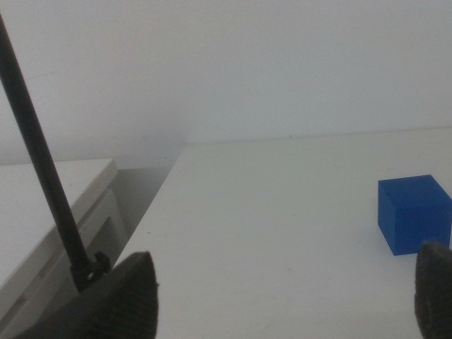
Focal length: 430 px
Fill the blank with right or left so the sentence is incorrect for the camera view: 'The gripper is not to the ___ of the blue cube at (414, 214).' left
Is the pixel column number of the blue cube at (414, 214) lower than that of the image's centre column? no
